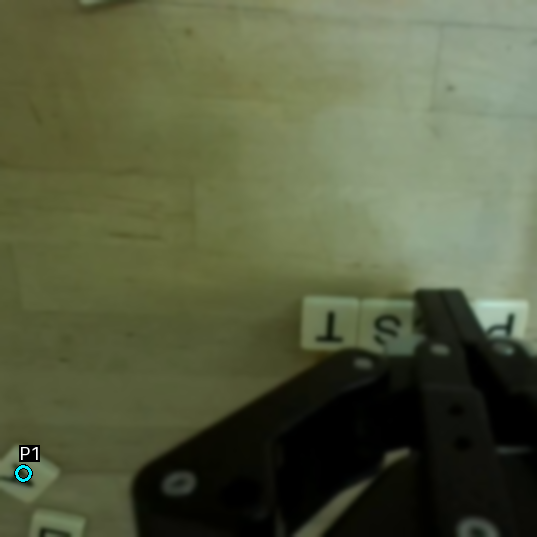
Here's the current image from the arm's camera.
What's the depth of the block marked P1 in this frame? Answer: 0.199 metres
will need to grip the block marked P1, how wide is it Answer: 0.019 metres
